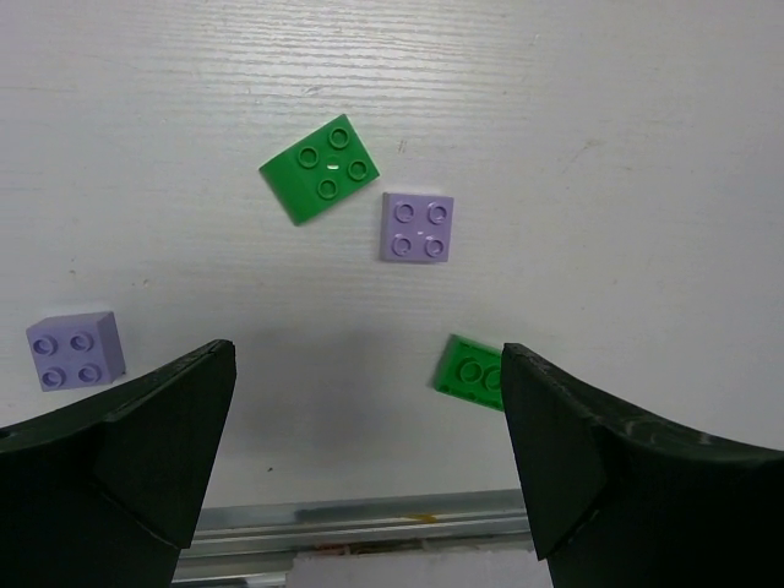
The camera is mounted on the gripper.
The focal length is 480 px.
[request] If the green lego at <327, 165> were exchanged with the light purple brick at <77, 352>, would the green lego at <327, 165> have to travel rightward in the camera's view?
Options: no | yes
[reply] no
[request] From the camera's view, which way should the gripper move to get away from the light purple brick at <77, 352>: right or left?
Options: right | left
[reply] right
